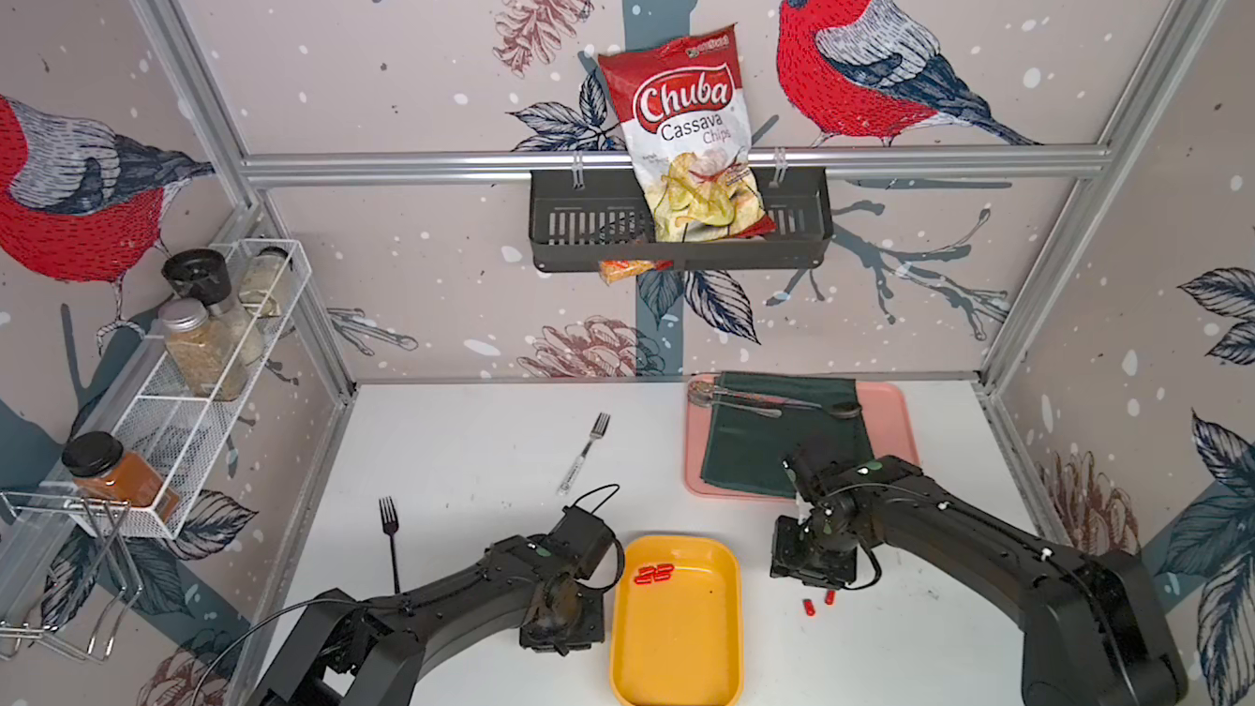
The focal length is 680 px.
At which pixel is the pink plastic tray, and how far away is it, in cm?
(888, 410), 117.9 cm
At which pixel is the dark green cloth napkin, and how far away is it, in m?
(764, 455), 1.119 m
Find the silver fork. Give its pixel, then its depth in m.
(600, 428), 1.158 m
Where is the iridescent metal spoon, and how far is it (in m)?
(707, 395), 1.205 m
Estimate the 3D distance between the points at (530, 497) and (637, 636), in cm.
28.9
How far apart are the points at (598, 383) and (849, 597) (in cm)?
56.9
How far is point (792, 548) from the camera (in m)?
0.817
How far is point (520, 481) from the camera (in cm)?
109.5
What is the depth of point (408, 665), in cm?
45.7
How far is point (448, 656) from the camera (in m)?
0.539
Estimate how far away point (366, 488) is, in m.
1.103
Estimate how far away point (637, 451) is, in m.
1.122
